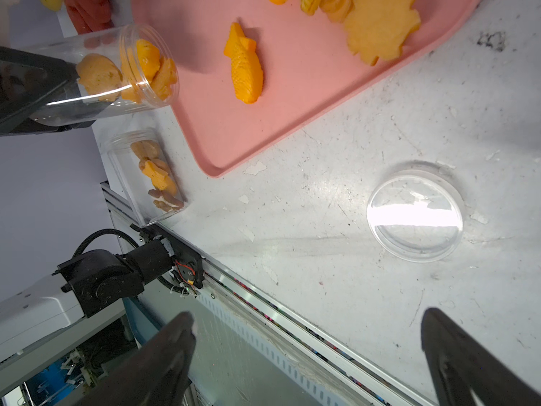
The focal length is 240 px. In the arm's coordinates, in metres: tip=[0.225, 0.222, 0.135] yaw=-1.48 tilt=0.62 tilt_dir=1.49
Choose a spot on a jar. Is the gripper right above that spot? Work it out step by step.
Jar: at (106, 55)
Where the gripper would land: (398, 206)
Offset right in the picture ~ -0.223 m
Offset up in the picture ~ 0.104 m
Picture right, in the arm's axes = (cos(yaw), sin(yaw)) = (cos(-1.48), sin(-1.48)) = (0.091, -0.996)
Picture up, in the arm's axes = (-sin(yaw), cos(yaw)) = (0.996, 0.091)
Move = offset right * picture right + offset up * picture up = -0.223 * (0.091, -0.996) + 0.104 * (0.996, 0.091) = (0.083, 0.232) m
Target = tip + move = (0.225, 0.222) + (0.083, 0.232) = (0.308, 0.454) m
Distance to move = sqrt(0.083**2 + 0.232**2) = 0.246 m
Lined up (within 0.02 m)? 0.246 >= 0.02, so no
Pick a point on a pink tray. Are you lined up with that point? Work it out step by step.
Pink tray: at (192, 7)
Where the gripper would land: (398, 206)
Offset right in the picture ~ -0.219 m
Offset up in the picture ~ 0.151 m
Picture right, in the arm's axes = (cos(yaw), sin(yaw)) = (cos(-1.48), sin(-1.48)) = (0.091, -0.996)
Picture up, in the arm's axes = (-sin(yaw), cos(yaw)) = (0.996, 0.091)
Move = offset right * picture right + offset up * picture up = -0.219 * (0.091, -0.996) + 0.151 * (0.996, 0.091) = (0.130, 0.232) m
Target = tip + move = (0.225, 0.222) + (0.130, 0.232) = (0.355, 0.454) m
Distance to move = sqrt(0.130**2 + 0.232**2) = 0.266 m
Lined up (within 0.02 m)? 0.266 >= 0.02, so no
